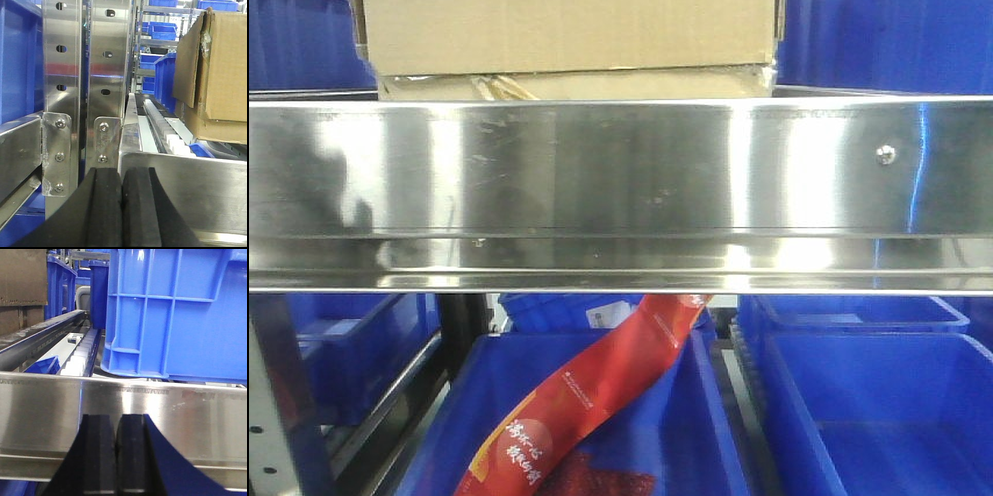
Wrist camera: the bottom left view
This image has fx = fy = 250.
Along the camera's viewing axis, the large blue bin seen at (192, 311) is 263 mm out.
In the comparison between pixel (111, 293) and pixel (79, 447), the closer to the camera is pixel (79, 447).
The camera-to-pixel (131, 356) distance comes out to 274 mm.
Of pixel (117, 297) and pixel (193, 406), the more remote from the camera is pixel (117, 297).
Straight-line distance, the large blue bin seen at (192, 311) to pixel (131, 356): 78 mm.
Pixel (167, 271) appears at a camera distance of 252 mm.
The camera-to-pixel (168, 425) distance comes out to 223 mm.
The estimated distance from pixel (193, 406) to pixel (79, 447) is 155 mm.
